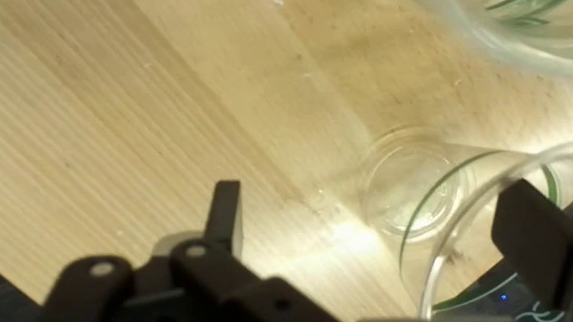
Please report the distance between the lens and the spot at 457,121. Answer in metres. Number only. 0.246
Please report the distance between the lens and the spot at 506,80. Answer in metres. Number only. 0.245
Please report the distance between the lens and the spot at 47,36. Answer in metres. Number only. 0.202
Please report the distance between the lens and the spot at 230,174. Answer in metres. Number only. 0.231
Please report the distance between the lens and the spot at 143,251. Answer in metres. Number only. 0.233
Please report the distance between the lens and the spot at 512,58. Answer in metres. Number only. 0.117
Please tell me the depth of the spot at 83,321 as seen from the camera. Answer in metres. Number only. 0.094
